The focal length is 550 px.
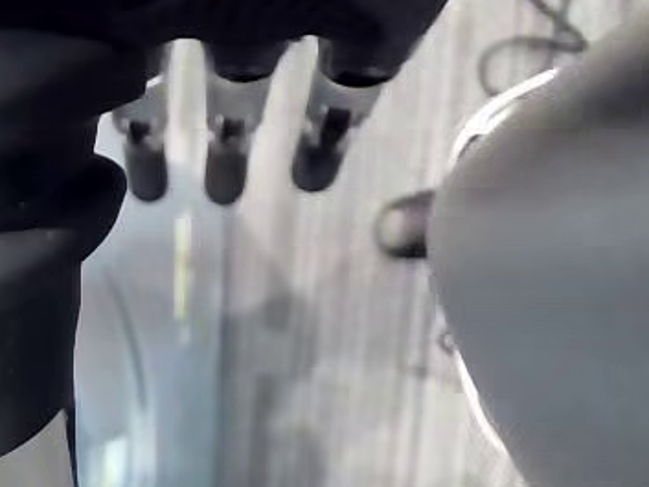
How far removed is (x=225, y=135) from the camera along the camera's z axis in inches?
6.32

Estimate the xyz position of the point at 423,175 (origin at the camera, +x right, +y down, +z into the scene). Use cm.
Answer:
(10.0, -7.1, 61.5)

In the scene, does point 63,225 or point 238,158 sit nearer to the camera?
point 63,225

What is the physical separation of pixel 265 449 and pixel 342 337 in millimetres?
162

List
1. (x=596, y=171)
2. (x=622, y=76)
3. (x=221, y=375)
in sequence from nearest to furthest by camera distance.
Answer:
(x=622, y=76) → (x=596, y=171) → (x=221, y=375)

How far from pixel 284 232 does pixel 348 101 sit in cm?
49.8

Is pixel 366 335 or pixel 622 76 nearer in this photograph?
pixel 622 76

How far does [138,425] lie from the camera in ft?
1.294

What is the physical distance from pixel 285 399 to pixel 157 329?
0.268 metres

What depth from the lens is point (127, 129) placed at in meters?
0.139

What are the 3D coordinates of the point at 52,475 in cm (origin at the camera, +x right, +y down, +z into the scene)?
(-3.6, 3.1, 6.9)

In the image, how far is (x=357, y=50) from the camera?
11.5cm

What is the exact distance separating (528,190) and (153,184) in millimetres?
98

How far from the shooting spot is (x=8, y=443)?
6.0 cm

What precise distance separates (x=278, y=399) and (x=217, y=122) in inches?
20.99

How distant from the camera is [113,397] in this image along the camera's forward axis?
360 millimetres

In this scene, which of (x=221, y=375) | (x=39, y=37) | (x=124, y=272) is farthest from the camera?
(x=221, y=375)

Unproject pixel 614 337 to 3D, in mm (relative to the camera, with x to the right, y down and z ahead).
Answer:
(57, 19, 126)

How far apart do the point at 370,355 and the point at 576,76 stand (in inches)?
20.85

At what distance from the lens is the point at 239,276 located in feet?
1.956

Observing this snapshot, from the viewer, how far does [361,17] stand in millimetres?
95

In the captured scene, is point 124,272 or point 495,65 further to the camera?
point 495,65

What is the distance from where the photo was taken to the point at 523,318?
14.5 centimetres
